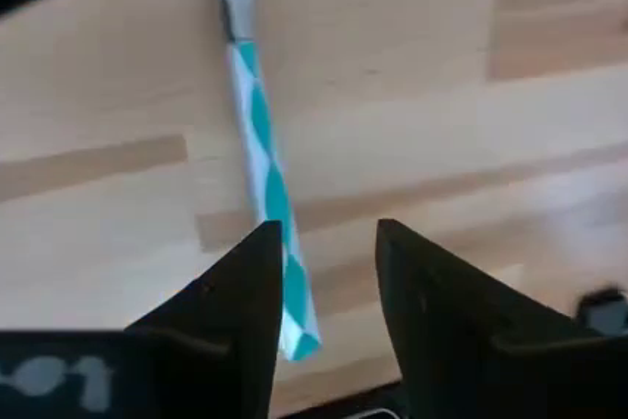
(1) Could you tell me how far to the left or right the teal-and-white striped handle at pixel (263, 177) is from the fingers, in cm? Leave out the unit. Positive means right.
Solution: -1.9
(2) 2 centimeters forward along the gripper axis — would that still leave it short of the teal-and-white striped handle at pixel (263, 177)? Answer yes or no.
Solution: Yes.
